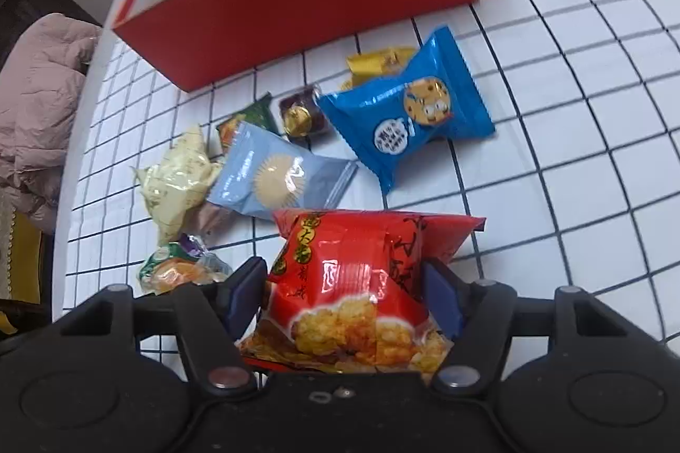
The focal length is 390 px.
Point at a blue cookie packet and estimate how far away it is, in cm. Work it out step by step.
Location: (386, 116)
Edge pixels: (351, 147), (471, 77)
Size in pixels = √((471 − 351)² + (147 − 77)²) = 139 px
Physical size ≈ 8.0 cm
Distance = focal length × physical size / size in pixels = 390 × 8.0 / 139 = 22.4 cm
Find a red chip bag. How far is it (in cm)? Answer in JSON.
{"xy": [343, 305], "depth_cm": 11.7}
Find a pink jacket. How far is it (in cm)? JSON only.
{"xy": [26, 125], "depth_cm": 76.0}
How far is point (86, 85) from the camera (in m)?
0.48
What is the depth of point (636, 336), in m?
0.06
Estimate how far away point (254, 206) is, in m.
0.24
